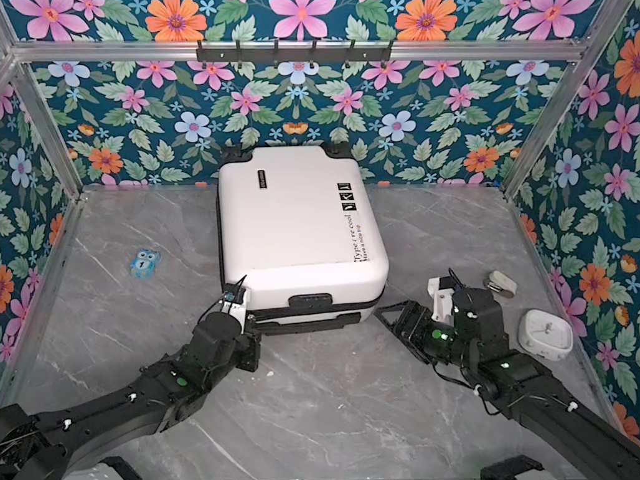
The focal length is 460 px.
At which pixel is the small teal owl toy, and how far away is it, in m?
(144, 263), 1.049 m
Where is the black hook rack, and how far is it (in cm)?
(237, 54), 92.9 cm
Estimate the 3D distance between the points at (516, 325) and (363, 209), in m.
0.414
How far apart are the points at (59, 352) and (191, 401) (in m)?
0.447
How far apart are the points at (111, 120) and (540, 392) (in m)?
1.005
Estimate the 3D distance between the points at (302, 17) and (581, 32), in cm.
57.1
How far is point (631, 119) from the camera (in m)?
0.856
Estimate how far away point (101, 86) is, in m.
1.026
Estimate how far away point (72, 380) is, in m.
0.900
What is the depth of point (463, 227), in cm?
114.7
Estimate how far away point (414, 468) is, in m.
0.801
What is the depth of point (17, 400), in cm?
89.5
